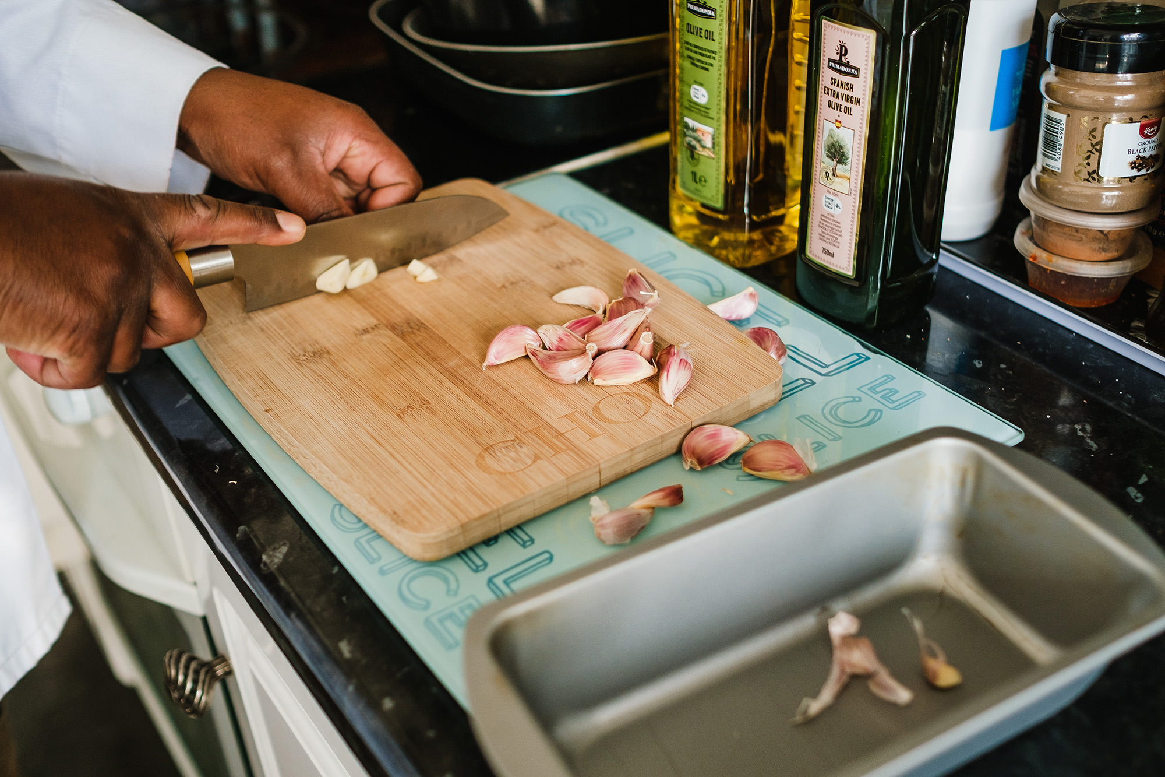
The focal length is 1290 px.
**How wide should I open the fingers to get around the pink garlic clove located at (775, 462) (mm)?**
Approximately 18 millimeters

**Determine the length of the pink garlic clove located at (775, 462). I need it in mm.**
Approximately 30 millimeters

**Compute the real length of the plastic container with sauce located at (1079, 272). I need it in mm.**
Approximately 57 millimeters

**Can you measure the plastic container with sauce located at (1079, 272) to the chef knife located at (341, 244) (mm)?**
Approximately 366 millimeters

